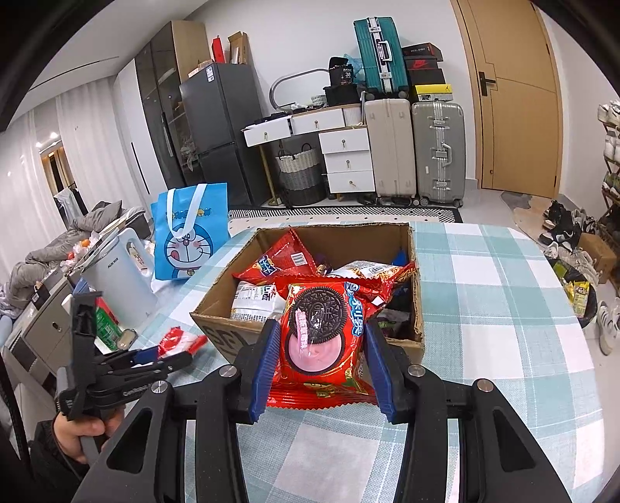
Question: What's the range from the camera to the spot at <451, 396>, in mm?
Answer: 66

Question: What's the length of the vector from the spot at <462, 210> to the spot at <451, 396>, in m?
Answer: 1.794

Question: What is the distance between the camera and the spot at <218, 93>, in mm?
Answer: 1515

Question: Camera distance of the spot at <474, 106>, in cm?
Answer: 140.1

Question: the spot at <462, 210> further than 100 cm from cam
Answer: yes

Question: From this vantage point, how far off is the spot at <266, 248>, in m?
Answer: 0.317

